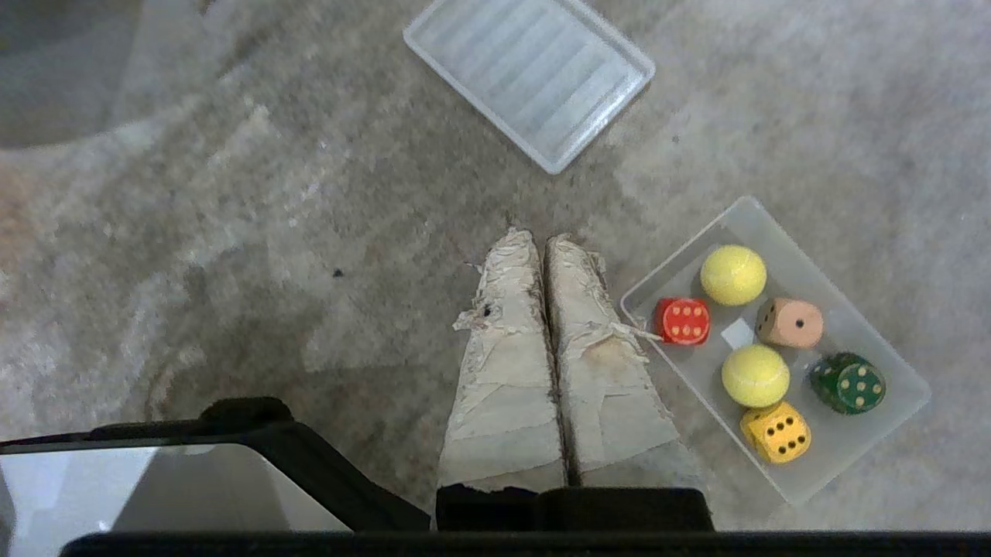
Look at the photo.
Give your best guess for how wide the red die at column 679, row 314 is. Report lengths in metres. ~0.054 meters
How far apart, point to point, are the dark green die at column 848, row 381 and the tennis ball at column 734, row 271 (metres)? ~0.156 meters
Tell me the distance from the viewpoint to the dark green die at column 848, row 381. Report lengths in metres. ~0.491 meters
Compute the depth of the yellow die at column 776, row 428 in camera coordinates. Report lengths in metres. ~0.494 meters
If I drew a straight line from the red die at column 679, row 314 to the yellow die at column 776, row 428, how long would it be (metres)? ~0.147 meters
